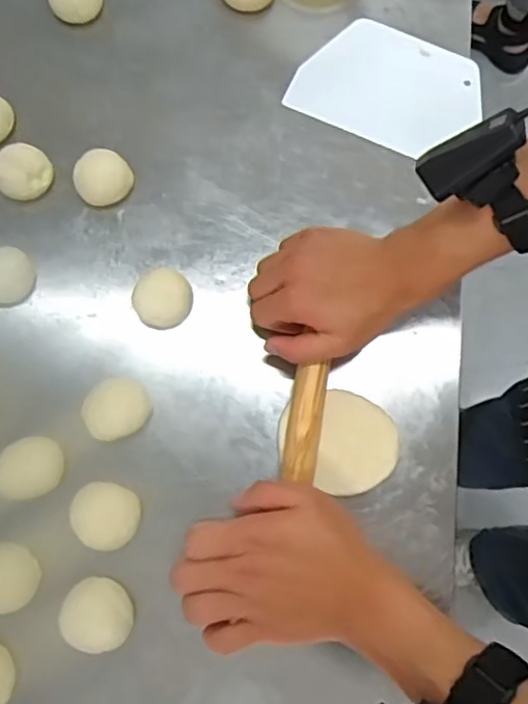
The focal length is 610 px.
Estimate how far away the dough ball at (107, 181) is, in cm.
55.1
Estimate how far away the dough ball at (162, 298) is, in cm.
52.2
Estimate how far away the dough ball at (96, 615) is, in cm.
45.6
